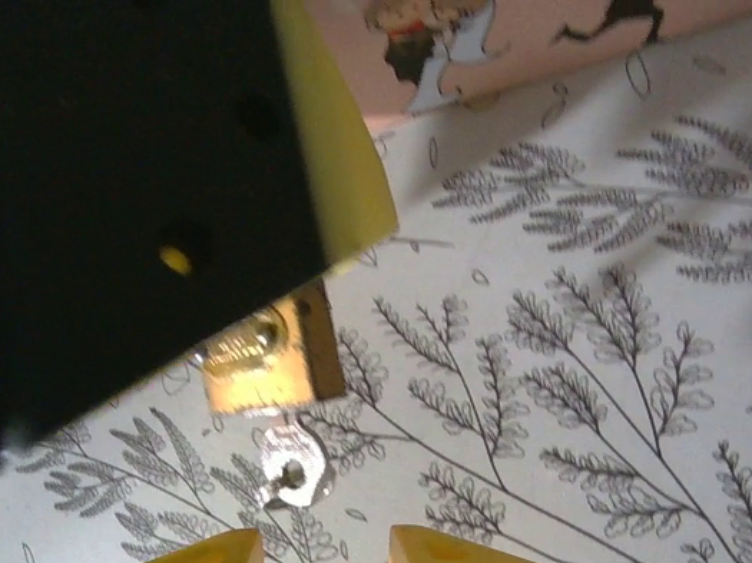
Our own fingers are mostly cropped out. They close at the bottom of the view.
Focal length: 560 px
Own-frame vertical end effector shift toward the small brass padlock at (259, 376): up
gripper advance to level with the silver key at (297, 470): 3.8 cm
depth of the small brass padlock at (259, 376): 9.2 cm
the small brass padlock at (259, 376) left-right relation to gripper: left
